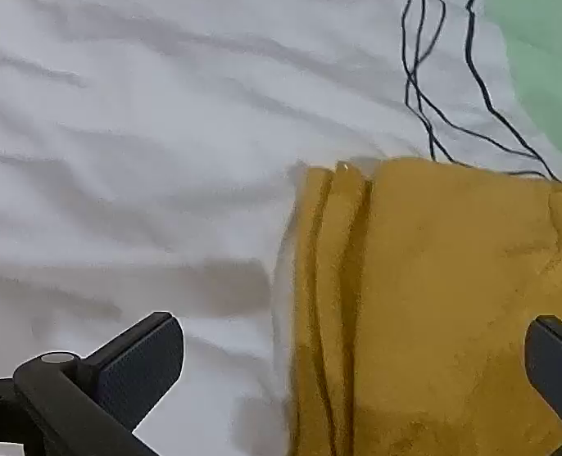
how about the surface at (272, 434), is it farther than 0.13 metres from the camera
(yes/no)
yes

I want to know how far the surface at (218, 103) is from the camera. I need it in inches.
roughly 10.1 inches

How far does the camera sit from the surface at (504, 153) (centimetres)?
roughly 29.7 centimetres

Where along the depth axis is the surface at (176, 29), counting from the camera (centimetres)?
roughly 27.2 centimetres

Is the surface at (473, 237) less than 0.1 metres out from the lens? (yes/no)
no

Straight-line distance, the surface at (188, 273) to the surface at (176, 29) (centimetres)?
roughly 12.0 centimetres

